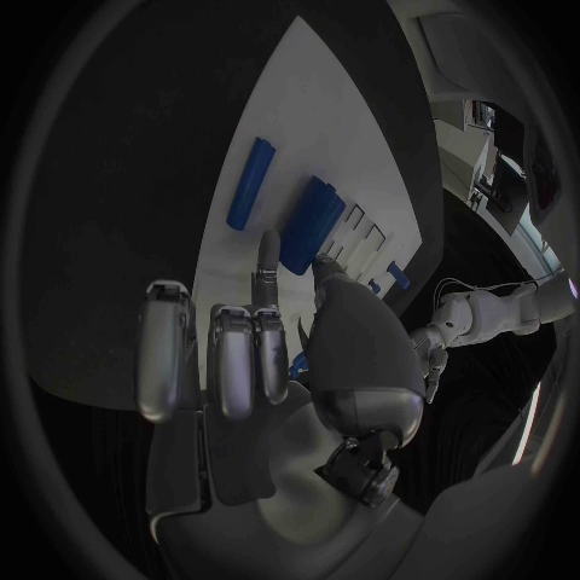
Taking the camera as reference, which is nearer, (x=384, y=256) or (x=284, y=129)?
(x=284, y=129)

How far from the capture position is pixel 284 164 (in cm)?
10.4

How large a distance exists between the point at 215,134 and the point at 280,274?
11.7cm

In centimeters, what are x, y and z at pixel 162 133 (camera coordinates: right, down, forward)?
(-7.5, -7.5, 6.4)

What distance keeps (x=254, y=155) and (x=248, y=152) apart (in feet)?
0.037

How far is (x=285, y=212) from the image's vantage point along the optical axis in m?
0.127

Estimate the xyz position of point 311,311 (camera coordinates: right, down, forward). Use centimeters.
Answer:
(3.3, 2.3, 20.9)

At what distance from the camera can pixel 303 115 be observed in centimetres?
8.7

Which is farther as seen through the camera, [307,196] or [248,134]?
[307,196]

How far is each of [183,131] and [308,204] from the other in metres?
0.093

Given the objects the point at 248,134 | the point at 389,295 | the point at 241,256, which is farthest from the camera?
the point at 389,295

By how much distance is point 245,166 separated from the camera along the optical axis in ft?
0.284

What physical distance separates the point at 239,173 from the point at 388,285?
331mm

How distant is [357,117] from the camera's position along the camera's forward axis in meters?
0.098

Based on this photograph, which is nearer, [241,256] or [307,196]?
[307,196]

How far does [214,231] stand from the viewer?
0.366ft

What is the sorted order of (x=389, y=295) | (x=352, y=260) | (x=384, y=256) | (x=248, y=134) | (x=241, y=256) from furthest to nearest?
(x=389, y=295) > (x=384, y=256) > (x=352, y=260) > (x=241, y=256) > (x=248, y=134)

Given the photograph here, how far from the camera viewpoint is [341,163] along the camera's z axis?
0.119 meters

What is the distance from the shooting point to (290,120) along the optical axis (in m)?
0.086

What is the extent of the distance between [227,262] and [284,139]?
89 millimetres

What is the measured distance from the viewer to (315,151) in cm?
10.6

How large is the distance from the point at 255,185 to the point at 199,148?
0.141 ft

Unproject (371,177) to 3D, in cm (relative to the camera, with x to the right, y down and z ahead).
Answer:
(8.8, -9.2, 13.8)
